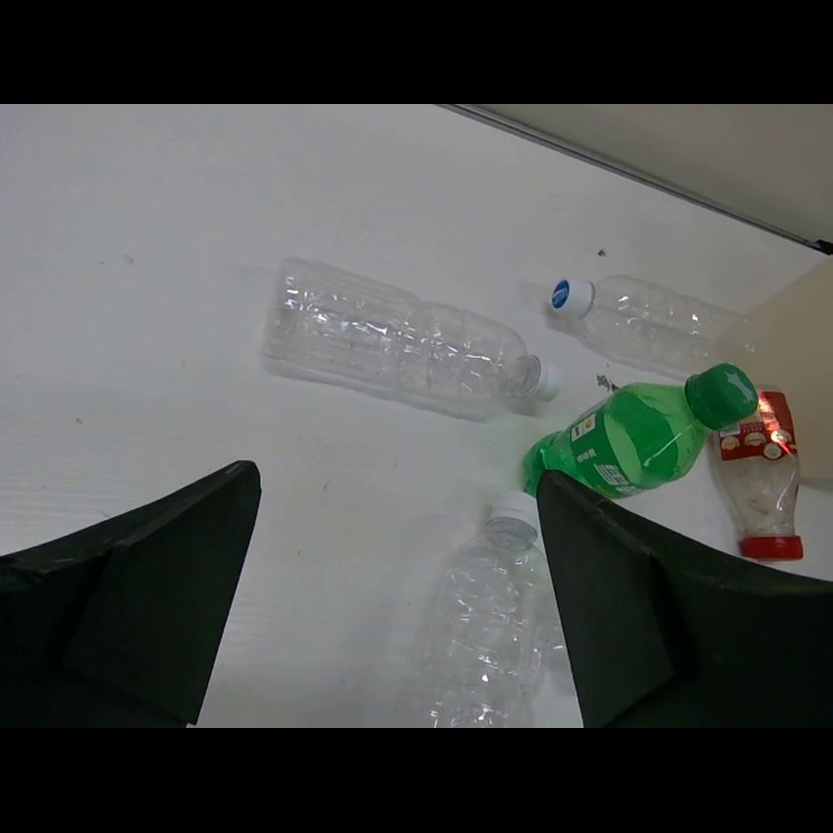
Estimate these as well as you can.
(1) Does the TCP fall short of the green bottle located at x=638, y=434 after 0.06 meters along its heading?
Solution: Yep
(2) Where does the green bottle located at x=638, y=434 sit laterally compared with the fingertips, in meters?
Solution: Right: 0.126 meters
